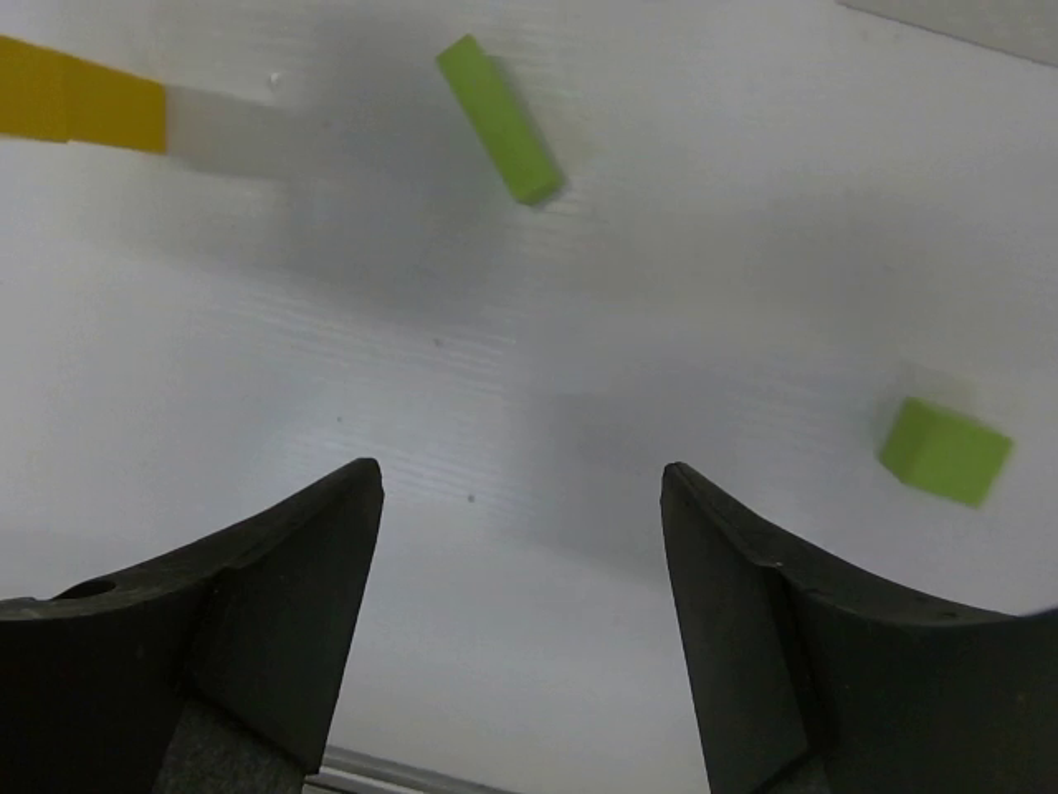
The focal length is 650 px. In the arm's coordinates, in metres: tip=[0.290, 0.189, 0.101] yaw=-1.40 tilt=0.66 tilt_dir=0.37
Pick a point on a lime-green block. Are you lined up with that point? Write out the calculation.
Lime-green block: pixel (519, 156)
Where the gripper would land, going straight down: (568, 386)
Gap right in the picture ≈ -0.012 m
Gap up in the picture ≈ 0.078 m
Picture right, in the arm's axes = (cos(yaw), sin(yaw)) = (cos(-1.40), sin(-1.40)) = (0.170, -0.985)
Picture up, in the arm's axes = (-sin(yaw), cos(yaw)) = (0.985, 0.170)
Move = gap right × picture right + gap up × picture up = -0.012 × (0.170, -0.985) + 0.078 × (0.985, 0.170) = (0.075, 0.025) m
Goal = tip + move = (0.290, 0.189) + (0.075, 0.025) = (0.365, 0.214) m
Length of the move = √(0.075² + 0.025²) = 0.079 m
Lined up (within 0.02 m)? 0.079 ≥ 0.02, so no
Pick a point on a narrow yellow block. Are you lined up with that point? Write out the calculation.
Narrow yellow block: pixel (30, 70)
Where the gripper would land, going straight down: (568, 386)
Gap right in the picture ≈ -0.143 m
Gap up in the picture ≈ 0.100 m
Picture right, in the arm's axes = (cos(yaw), sin(yaw)) = (cos(-1.40), sin(-1.40)) = (0.170, -0.985)
Picture up, in the arm's axes = (-sin(yaw), cos(yaw)) = (0.985, 0.170)
Move = gap right × picture right + gap up × picture up = -0.143 × (0.170, -0.985) + 0.100 × (0.985, 0.170) = (0.074, 0.158) m
Goal = tip + move = (0.290, 0.189) + (0.074, 0.158) = (0.364, 0.347) m
Length of the move = √(0.074² + 0.158²) = 0.174 m
Lined up (within 0.02 m)? 0.174 ≥ 0.02, so no
